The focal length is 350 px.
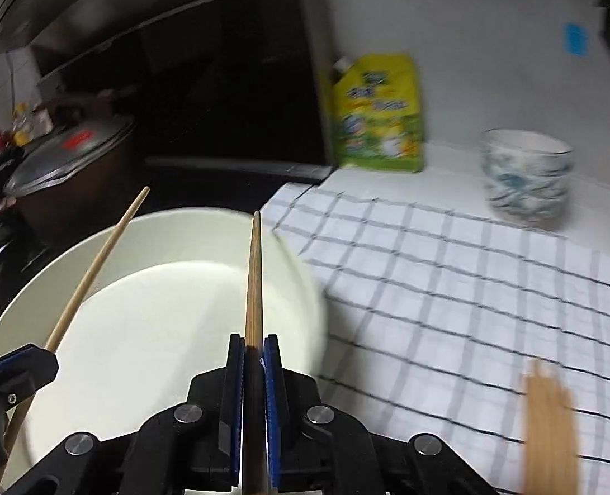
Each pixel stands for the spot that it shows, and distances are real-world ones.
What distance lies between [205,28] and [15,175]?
345mm

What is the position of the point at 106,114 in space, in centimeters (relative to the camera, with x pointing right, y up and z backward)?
(-24.8, 17.8, -36.7)

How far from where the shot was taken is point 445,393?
0.739 ft

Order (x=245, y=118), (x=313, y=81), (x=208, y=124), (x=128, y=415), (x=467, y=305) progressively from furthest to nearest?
(x=208, y=124)
(x=245, y=118)
(x=313, y=81)
(x=467, y=305)
(x=128, y=415)

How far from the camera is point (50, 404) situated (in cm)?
20.9

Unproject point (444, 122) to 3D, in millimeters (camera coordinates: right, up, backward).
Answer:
(209, 182, -452)

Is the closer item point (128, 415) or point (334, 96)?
point (128, 415)

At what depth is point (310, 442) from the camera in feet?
0.242

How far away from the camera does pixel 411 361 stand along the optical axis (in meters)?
0.252

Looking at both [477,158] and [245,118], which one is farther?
[245,118]

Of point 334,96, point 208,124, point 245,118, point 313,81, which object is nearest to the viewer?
point 313,81

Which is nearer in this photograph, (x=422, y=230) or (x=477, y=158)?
(x=422, y=230)

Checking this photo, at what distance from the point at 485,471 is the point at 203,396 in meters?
0.207

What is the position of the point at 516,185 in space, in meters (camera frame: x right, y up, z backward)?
(0.235, 0.070, -0.323)

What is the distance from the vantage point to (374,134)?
48.4cm

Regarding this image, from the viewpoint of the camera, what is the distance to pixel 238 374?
9.6 cm

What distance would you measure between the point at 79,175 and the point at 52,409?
0.235 metres

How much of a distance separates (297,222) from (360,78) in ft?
0.807

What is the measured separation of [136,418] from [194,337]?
8.2cm

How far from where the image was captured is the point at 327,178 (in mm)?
506

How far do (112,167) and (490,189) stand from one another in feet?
1.428

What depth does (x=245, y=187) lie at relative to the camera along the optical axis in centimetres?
51.9

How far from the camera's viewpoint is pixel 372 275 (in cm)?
33.0
